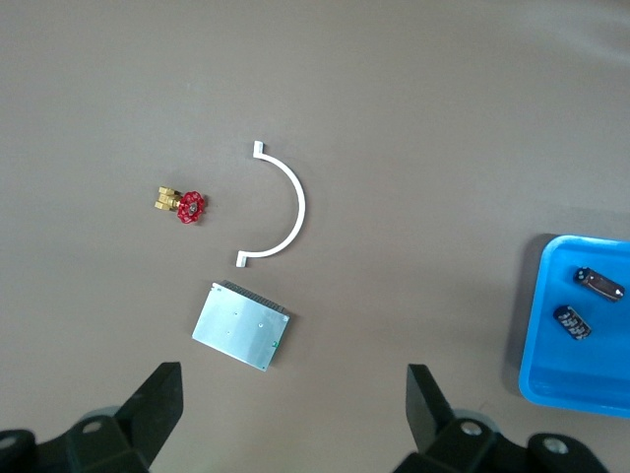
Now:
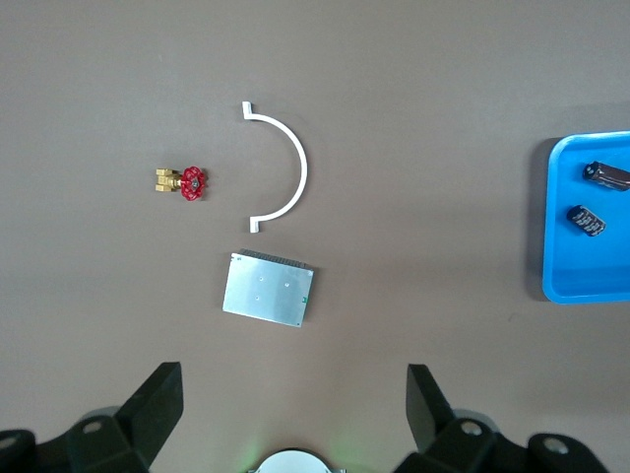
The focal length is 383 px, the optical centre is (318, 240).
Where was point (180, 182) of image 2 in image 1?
[179, 204]
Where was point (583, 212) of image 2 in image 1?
[569, 313]
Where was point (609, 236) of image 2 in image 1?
[593, 344]
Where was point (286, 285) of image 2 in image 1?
[260, 325]
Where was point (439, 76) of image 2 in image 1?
[447, 153]
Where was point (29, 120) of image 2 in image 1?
[53, 118]
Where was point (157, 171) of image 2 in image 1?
[161, 189]
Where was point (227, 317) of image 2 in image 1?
[195, 346]
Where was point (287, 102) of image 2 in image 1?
[298, 150]
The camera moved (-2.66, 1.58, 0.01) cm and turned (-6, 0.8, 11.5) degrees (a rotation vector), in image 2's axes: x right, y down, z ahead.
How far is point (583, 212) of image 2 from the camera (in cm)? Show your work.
In image 1: (569, 313)
Lens distortion: small
With the camera's turn undone = (569, 313) rotated by (6, -0.8, -11.5) degrees = (565, 222)
Shift in x = 565 - 583 = -18 px
Pixels from centre = 565 - 318 = 247 px
Depth = (focal length * move right - pixels from centre * move ahead) / shift = (383 * (-2.66) - 247 * 0.01) / (-18) = (-1018.78 - 2.47) / (-18) = -1021.25 / (-18) = 56.7 cm
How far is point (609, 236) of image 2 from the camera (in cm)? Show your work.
In image 1: (593, 344)
Lens distortion: small
With the camera's turn undone = (593, 344) rotated by (6, -0.8, -11.5) degrees = (592, 247)
Shift in x = 592 - 609 = -17 px
Pixels from centre = 592 - 318 = 274 px
Depth = (focal length * move right - pixels from centre * move ahead) / shift = (383 * (-2.66) - 274 * 0.01) / (-17) = (-1018.78 - 2.74) / (-17) = -1021.52 / (-17) = 60.1 cm
